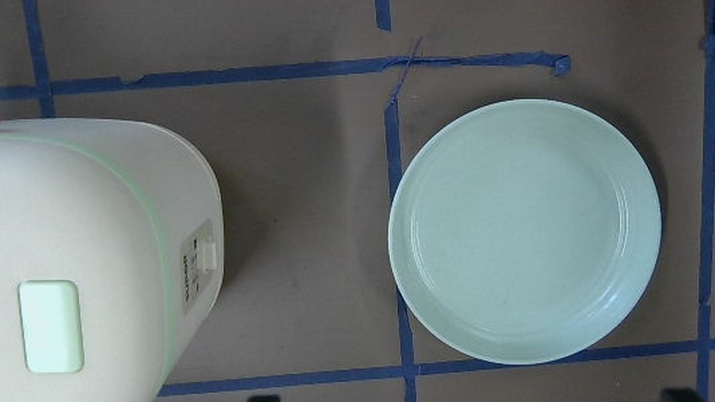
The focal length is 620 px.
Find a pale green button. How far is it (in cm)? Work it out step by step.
Position in the image: (47, 302)
Endpoints: (47, 281), (55, 372)
Span in the image = √((55 - 47)² + (372 - 281)²) = 91 px
Actual span ≈ 4.4 cm
Depth = focal length · actual span / span in the image = 620 · 4.4 / 91 = 30.0 cm
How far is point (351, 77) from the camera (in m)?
0.448
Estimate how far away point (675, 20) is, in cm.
45.2
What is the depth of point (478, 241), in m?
0.468
